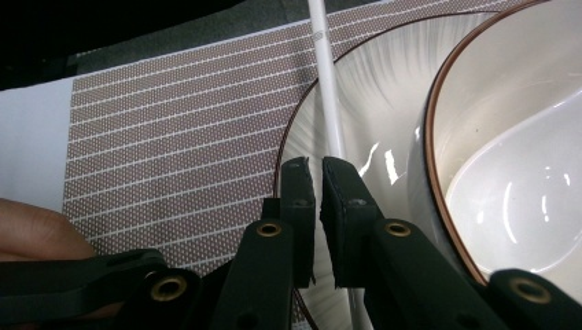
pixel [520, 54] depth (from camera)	4.0 in
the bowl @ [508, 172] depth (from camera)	4.2 in
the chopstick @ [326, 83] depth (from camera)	4.8 in
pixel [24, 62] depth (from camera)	45.2 in
